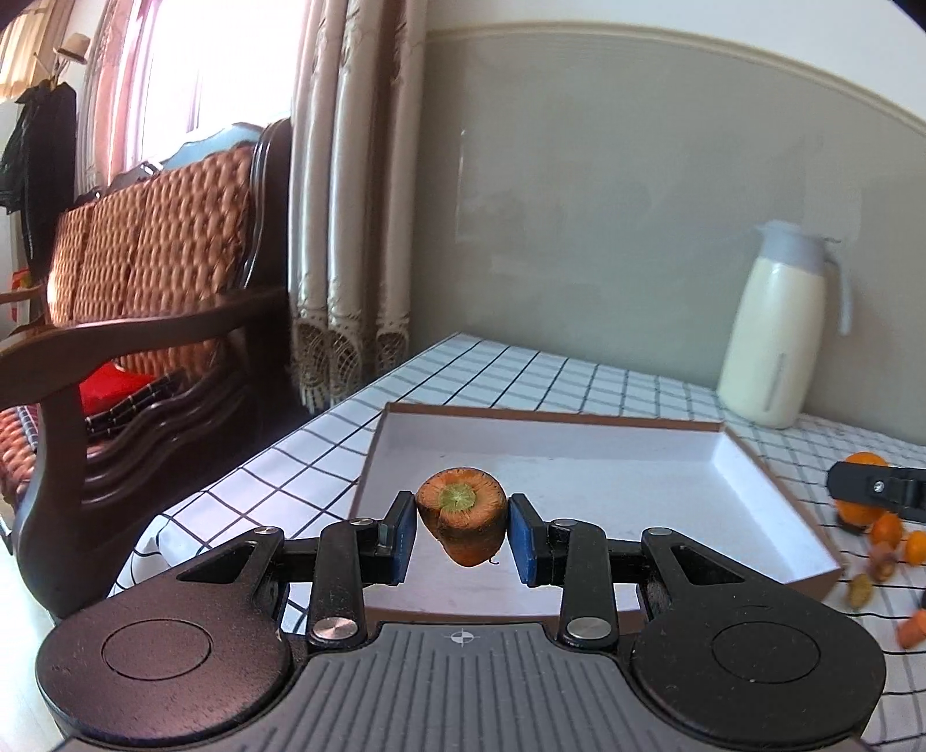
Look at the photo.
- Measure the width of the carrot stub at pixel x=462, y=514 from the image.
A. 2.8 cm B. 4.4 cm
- A. 2.8 cm
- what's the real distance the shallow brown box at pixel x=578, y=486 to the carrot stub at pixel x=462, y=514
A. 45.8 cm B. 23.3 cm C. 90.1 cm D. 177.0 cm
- B. 23.3 cm
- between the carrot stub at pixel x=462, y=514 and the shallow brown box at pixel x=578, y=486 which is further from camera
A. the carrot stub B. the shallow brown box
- B. the shallow brown box
